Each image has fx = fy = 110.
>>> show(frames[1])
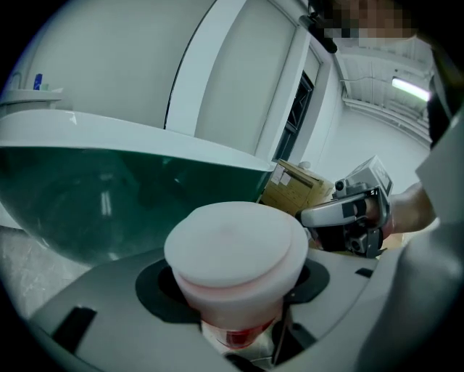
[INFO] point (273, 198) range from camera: 102.6 cm
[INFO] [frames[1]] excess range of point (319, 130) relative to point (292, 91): 62.9 cm
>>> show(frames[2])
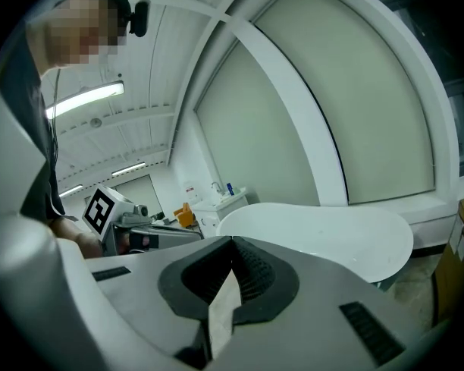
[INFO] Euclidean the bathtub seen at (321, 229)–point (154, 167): 612.1 cm
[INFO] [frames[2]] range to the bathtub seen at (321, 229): 71.5 cm
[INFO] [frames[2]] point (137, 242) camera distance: 12.5 cm
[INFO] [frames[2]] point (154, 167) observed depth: 482.8 cm
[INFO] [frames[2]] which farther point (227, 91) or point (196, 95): point (196, 95)
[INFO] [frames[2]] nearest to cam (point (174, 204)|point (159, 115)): point (159, 115)
